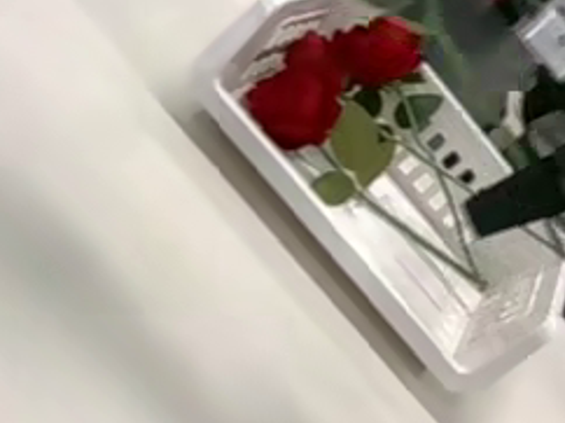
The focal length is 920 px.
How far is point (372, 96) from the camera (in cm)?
88.4
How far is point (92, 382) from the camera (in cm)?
51.6
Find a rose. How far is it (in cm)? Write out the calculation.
Location: (307, 99)
Edge pixels: (279, 70), (333, 124)
Apparent size = √((333 - 279)² + (124 - 70)²) = 76 px
True size ≈ 6.7 cm
Depth = focal length · true size / apparent size = 920 · 6.7 / 76 = 81.1 cm
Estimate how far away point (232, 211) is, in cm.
72.8
